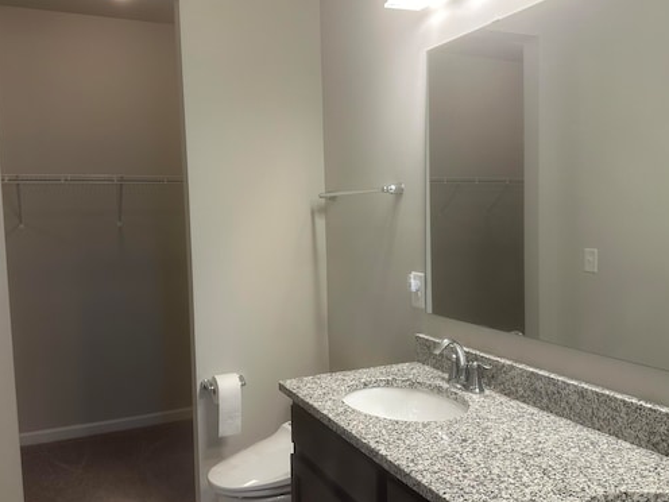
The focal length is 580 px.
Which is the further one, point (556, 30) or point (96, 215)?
point (96, 215)

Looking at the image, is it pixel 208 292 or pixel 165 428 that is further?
pixel 165 428

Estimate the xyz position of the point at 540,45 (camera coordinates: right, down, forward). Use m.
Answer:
(0.54, -0.54, 1.56)

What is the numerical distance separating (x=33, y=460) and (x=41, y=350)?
2.12ft

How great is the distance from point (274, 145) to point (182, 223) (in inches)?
57.4

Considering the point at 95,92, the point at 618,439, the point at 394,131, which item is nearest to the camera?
the point at 618,439

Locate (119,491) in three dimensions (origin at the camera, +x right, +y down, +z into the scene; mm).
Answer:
(-1103, 1234, 2888)

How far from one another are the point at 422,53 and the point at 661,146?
953 mm

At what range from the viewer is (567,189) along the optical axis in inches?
59.2

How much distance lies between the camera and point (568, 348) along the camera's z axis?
150 centimetres

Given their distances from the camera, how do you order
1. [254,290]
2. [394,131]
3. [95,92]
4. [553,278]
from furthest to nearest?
[95,92]
[254,290]
[394,131]
[553,278]

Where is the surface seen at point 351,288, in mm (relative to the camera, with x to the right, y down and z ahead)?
(73, 163, 2518)

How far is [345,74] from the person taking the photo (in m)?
2.48

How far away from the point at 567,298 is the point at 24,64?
3283 mm

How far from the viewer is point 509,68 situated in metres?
1.67

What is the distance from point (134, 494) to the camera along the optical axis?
286 centimetres

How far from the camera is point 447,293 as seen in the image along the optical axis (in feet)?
6.37

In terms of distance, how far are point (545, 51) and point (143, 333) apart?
3.04 meters

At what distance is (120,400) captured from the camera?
146 inches

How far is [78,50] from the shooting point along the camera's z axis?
350 centimetres

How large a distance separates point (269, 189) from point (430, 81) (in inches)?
36.6

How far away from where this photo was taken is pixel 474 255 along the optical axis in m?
1.84

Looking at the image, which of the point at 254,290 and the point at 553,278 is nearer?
the point at 553,278
